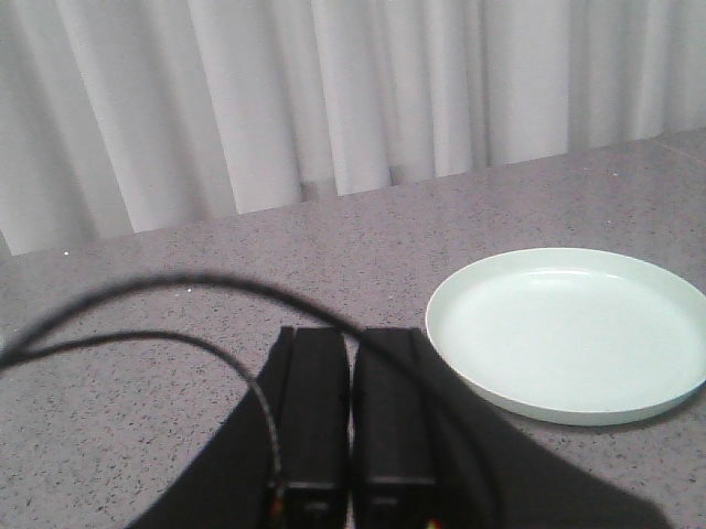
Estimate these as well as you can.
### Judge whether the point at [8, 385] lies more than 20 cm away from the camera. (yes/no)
Yes.

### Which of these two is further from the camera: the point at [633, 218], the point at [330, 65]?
The point at [330, 65].

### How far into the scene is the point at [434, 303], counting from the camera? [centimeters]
About 41.0 cm.

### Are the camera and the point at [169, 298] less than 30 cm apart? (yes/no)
No.

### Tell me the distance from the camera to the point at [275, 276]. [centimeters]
About 53.0 cm.

